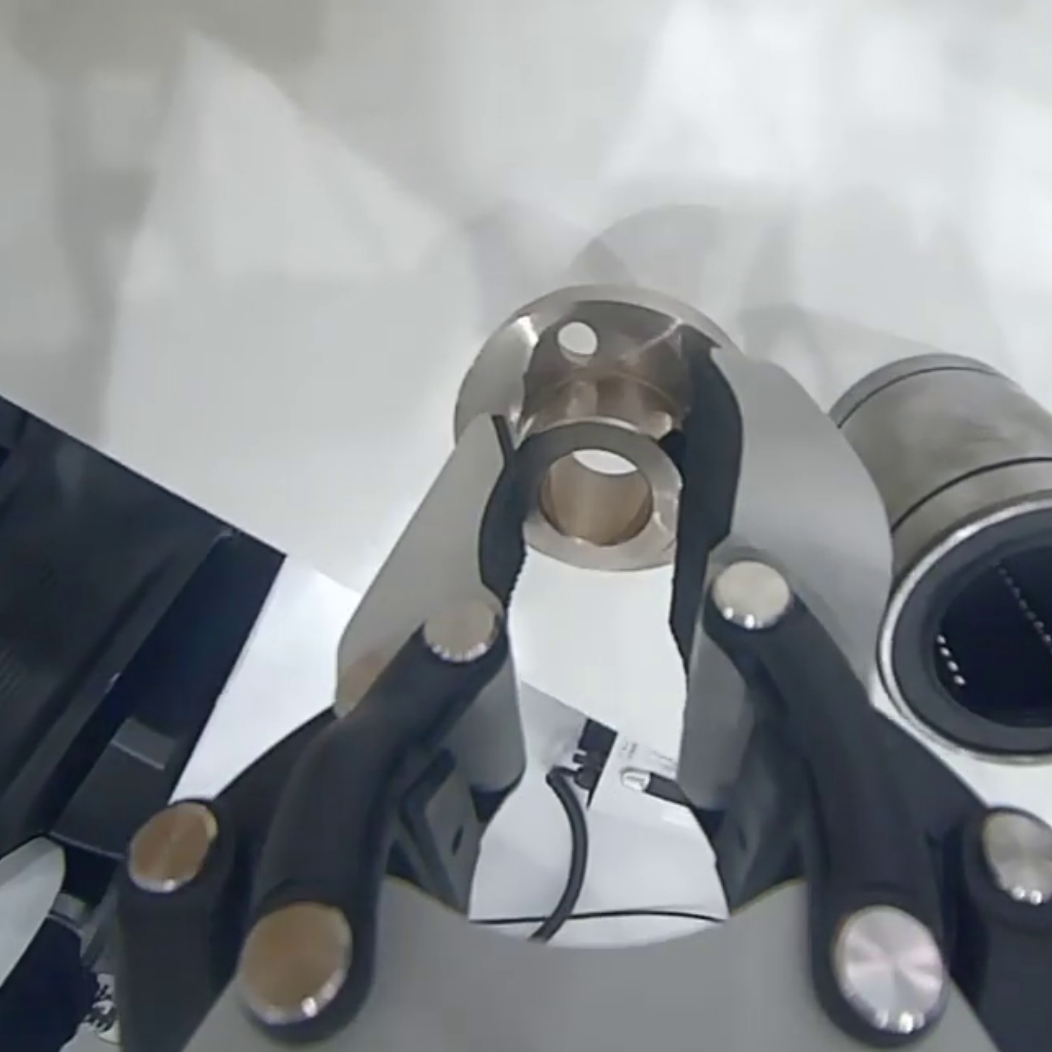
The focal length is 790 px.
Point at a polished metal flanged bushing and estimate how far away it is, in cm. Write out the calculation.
Position in the image: (590, 369)
Opposite edges: (545, 553), (614, 288)
Size in pixels = √((614 - 545)² + (553 - 288)²) = 274 px
Physical size ≈ 4.7 cm
Distance from the camera = focal length × physical size / size in pixels = 790 × 4.7 / 274 = 13.6 cm
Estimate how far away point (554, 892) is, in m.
1.031
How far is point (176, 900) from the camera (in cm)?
6.7
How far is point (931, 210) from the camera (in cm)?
16.3
